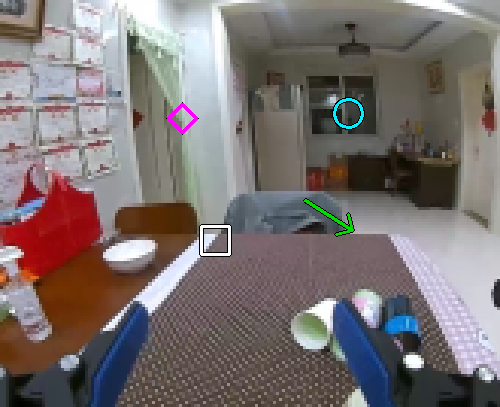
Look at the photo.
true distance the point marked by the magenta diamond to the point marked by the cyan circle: 11.8ft.
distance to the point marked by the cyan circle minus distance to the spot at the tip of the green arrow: 6.3ft.
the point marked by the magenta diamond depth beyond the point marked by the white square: 4.8ft.
